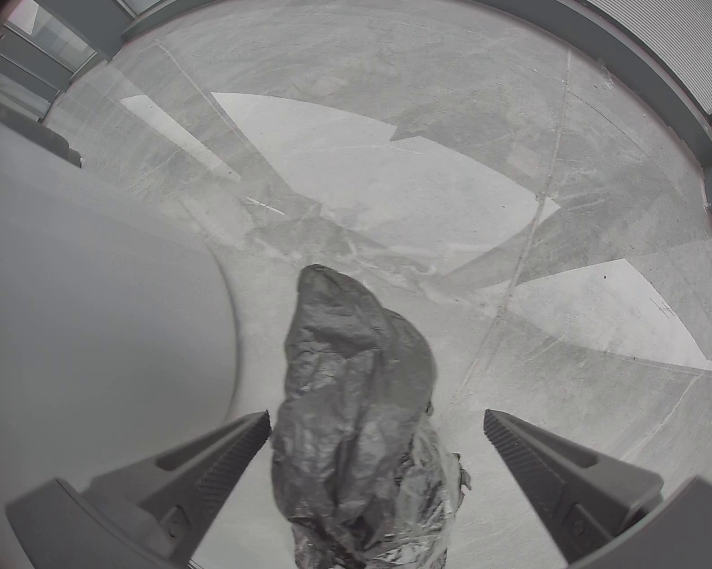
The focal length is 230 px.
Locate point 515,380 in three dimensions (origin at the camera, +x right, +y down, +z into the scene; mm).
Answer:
(99, 59, 118)

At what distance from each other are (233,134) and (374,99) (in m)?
0.12

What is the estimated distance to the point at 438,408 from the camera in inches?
4.85

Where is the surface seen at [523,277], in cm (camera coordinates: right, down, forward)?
(10.5, -0.6, 12.5)

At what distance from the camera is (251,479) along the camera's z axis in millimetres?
132

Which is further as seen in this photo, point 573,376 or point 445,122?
point 445,122

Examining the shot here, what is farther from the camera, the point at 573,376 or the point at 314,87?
the point at 314,87

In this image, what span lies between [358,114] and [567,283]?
19.1 cm

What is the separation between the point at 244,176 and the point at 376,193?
4.01 inches

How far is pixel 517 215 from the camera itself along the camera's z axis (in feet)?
0.43

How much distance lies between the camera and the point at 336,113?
0.16m

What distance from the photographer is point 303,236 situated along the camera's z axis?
14.8cm

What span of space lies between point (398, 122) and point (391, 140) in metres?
0.02

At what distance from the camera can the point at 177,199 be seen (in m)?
0.17

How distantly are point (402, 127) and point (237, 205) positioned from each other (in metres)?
0.13

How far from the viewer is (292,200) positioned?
0.15 meters

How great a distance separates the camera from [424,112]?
148mm

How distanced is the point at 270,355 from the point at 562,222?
21.7 centimetres

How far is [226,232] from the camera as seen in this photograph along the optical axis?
15.6 cm

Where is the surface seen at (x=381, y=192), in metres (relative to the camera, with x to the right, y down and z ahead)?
(0.016, -0.059, 0.145)
